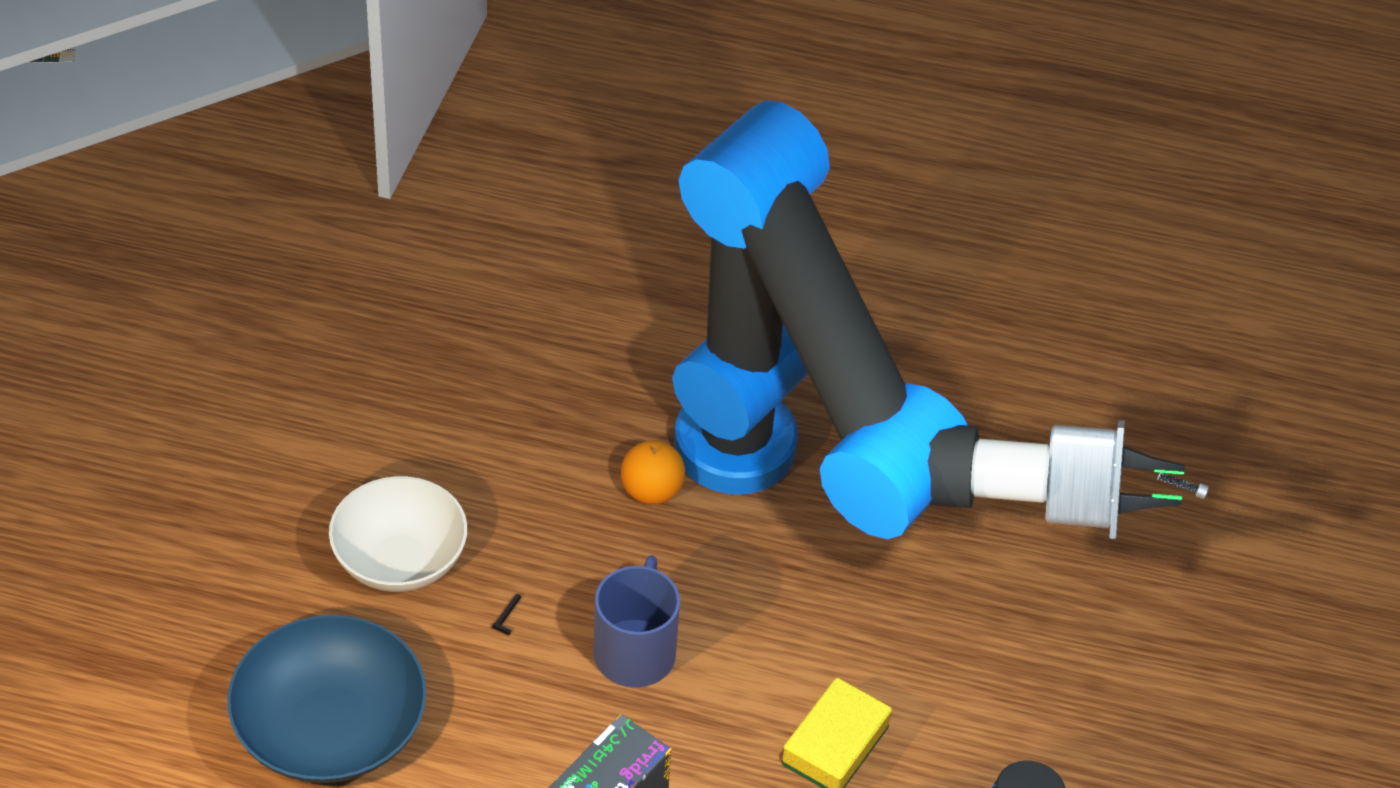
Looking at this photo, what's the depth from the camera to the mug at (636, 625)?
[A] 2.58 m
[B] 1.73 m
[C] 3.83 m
A
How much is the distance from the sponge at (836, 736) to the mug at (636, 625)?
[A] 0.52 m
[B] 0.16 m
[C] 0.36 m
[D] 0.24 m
D
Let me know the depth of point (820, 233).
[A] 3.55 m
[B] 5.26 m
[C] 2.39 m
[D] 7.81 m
C
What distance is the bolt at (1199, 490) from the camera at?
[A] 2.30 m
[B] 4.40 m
A
